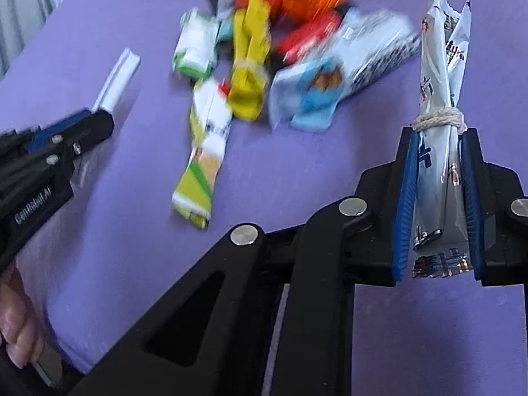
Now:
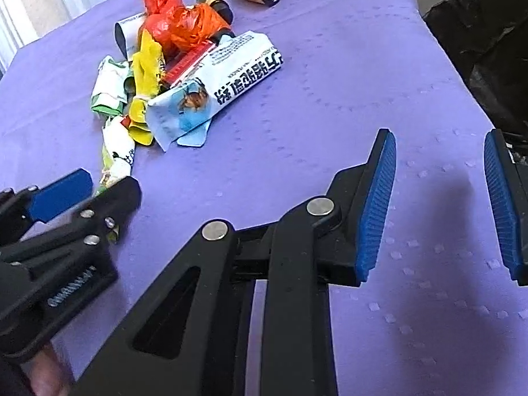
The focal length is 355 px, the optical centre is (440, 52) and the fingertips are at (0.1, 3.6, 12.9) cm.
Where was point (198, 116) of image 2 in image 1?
[324, 97]
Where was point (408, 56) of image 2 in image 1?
out of view
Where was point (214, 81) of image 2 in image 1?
[350, 62]
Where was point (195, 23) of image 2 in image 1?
out of view
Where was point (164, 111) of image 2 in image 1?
[289, 87]
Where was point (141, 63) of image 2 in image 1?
[246, 26]
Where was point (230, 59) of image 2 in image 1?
[365, 40]
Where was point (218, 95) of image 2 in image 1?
[353, 79]
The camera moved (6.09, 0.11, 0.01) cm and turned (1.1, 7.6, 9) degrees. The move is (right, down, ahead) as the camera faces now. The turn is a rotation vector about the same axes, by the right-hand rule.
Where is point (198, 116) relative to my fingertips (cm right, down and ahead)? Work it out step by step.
Same point in image 1: (324, 97)
Lens distortion: too large to triangulate
Depth ≈ 16.6 cm
Right of the camera ≈ -13.8 cm
Down from the camera ≈ 3.6 cm
Offset = (right, down, depth) − fingertips = (-13.8, 3.6, 16.6) − (0.1, 3.6, 12.9) = (-13.9, 0.0, 3.7) cm
If I closed now, would that point be between the fingertips? no
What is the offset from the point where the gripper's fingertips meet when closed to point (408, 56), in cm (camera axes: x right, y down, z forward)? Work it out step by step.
Same point in image 1: out of view, so can't triangulate
Depth ≈ 20.7 cm
Right of the camera = (x − centre x) × depth / focal length = (408 − 440) × 20.7 / 355 = -1.9 cm
Down from the camera = (y − centre y) × depth / focal length = (56 − 52) × 20.7 / 355 = 0.2 cm
Offset = (right, down, depth) − fingertips = (-1.9, 0.2, 20.7) − (0.1, 3.6, 12.9) = (-2.0, -3.4, 7.8) cm
If I closed now, would that point be between the fingertips? no
